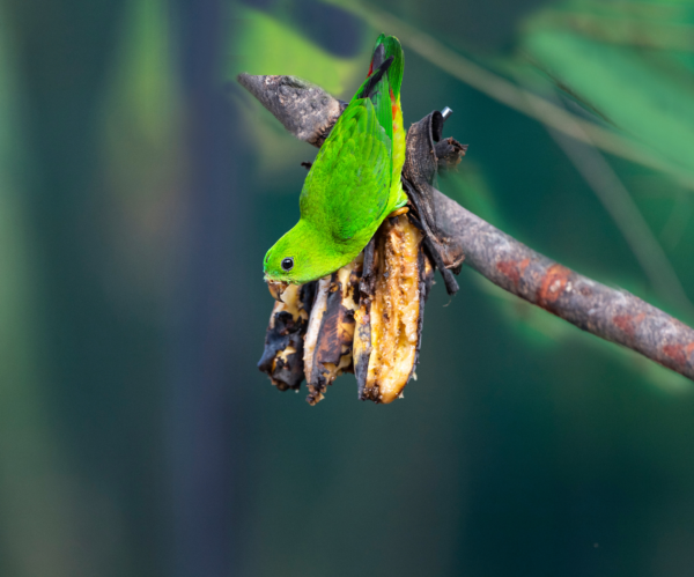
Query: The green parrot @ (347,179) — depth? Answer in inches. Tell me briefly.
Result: Measured from the camera, the green parrot @ (347,179) is 11.0 inches away.
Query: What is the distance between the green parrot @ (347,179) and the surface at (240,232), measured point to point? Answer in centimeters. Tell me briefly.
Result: Between the green parrot @ (347,179) and the surface at (240,232), the distance is 7.4 centimeters.
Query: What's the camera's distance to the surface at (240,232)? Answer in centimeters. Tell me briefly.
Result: The surface at (240,232) lies at roughly 32.3 centimeters from the camera.
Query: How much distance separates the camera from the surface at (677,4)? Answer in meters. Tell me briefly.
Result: The surface at (677,4) appears at a camera distance of 0.306 meters.
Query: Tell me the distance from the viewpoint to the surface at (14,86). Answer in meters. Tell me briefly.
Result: The depth of the surface at (14,86) is 0.287 meters.
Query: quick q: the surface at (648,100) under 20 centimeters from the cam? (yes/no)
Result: no
